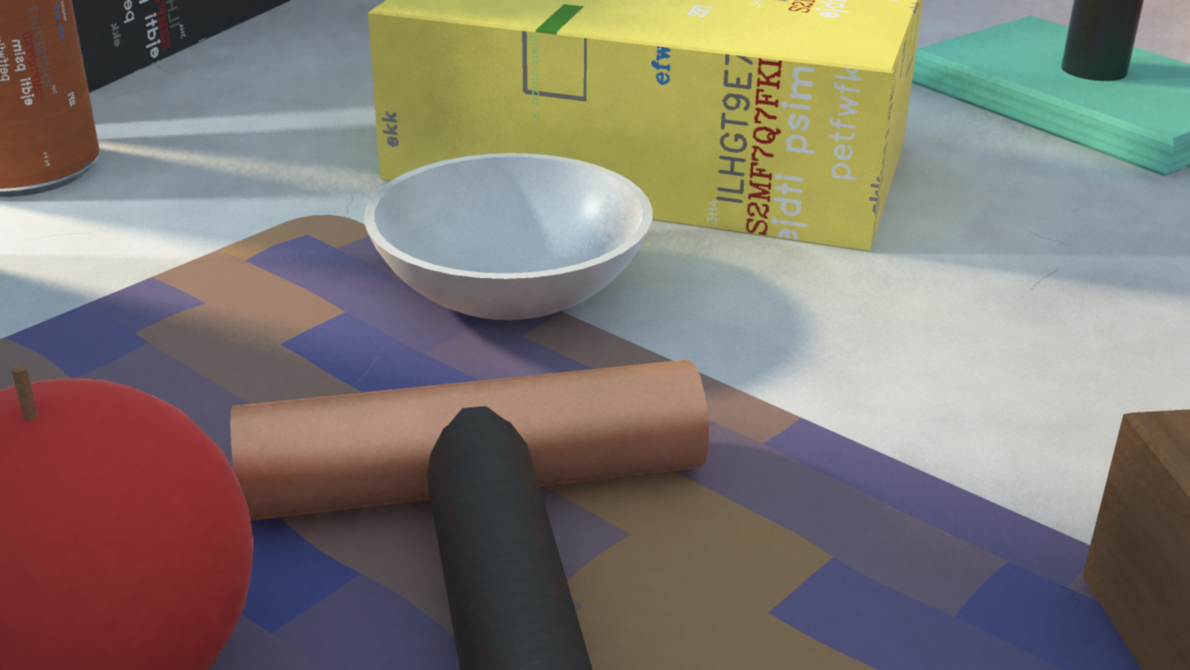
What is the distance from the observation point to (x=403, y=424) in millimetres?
313

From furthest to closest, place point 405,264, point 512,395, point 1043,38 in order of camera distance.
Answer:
point 1043,38 → point 405,264 → point 512,395

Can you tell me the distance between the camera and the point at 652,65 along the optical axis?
436mm

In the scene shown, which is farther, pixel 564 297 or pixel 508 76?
pixel 508 76

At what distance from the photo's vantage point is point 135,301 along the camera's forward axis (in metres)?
0.410

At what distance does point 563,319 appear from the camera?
1.326 ft

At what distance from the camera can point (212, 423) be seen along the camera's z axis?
0.355 meters

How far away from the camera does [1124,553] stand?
0.286 metres

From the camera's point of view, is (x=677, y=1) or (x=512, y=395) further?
(x=677, y=1)

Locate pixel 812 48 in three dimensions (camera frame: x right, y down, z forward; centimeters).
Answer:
(6.8, -9.0, 43.0)

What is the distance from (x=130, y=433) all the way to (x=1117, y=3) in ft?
1.397

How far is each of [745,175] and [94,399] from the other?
0.248m

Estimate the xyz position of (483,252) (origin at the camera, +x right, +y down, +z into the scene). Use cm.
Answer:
(-3.5, -2.6, 43.1)

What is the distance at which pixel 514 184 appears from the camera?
0.442m

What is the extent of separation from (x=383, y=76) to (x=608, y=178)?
0.308ft

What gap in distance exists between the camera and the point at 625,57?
0.437 m

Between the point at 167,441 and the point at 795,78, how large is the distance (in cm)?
24.5

